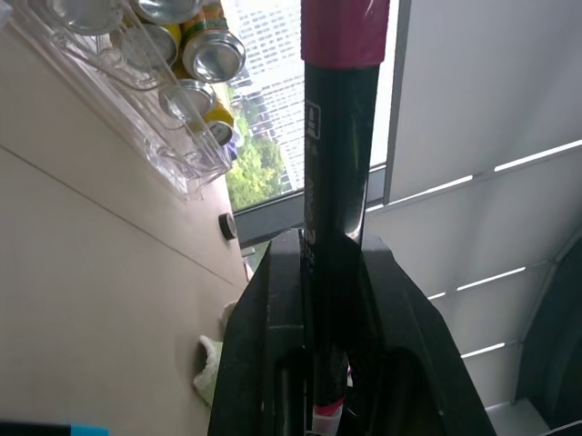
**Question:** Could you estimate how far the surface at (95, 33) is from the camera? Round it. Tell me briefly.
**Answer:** Roughly 29 centimetres from the viewpoint.

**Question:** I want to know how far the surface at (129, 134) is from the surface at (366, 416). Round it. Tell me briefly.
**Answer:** The distance is about 36 centimetres.

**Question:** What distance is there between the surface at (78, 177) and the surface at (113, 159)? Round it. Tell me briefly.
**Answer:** Looks like 6 centimetres.

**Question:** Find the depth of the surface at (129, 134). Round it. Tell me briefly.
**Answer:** 36 centimetres from the camera.

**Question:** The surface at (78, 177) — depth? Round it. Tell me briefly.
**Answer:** It's roughly 26 centimetres from the lens.

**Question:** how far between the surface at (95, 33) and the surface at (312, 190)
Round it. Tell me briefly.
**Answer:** Somewhere around 31 centimetres.

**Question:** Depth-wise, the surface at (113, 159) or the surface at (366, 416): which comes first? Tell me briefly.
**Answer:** The surface at (366, 416) is closer to the camera.

